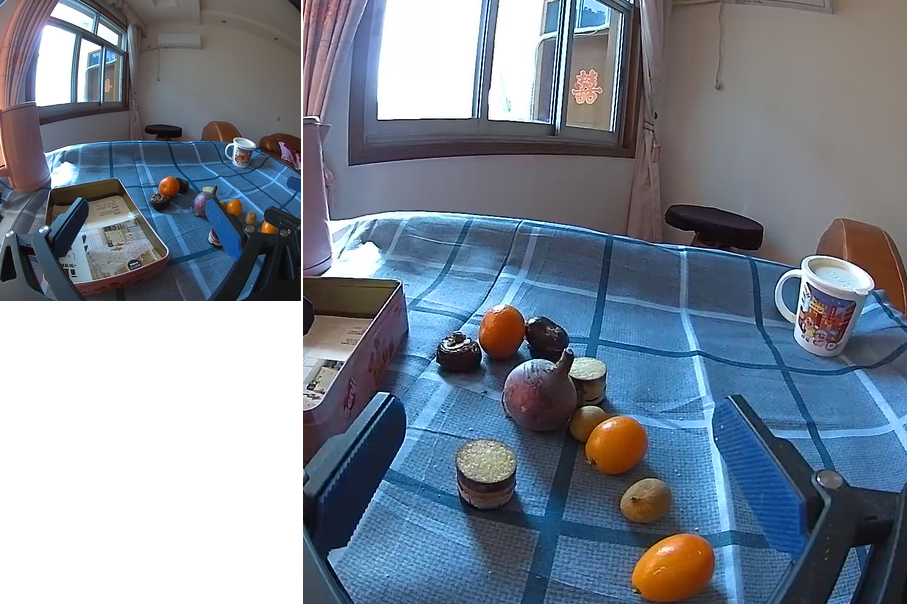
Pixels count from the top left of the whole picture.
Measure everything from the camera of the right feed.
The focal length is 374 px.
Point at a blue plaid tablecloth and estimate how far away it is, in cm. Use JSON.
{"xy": [675, 308], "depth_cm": 44.6}
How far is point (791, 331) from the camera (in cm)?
41.4
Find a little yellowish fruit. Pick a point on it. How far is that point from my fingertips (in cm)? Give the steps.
Where the fingertips would meet: pixel (560, 392), depth ≈ 12.9 cm
Little yellowish fruit: pixel (587, 422), depth ≈ 23.6 cm
Ahead = object depth - fingertip depth = 23.6 - 12.9 = 10.7 cm
Right of the fingertips ≈ 1.9 cm
Down from the fingertips ≈ 5.2 cm
Total distance = √(ahead² + right² + down²) = √(10.7² + 1.9² + 5.2²) = 12.0 cm
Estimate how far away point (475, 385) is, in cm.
28.7
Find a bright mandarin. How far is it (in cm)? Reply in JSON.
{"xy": [502, 331], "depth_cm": 31.4}
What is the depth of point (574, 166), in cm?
197.7
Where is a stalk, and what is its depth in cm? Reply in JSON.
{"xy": [566, 361], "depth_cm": 24.3}
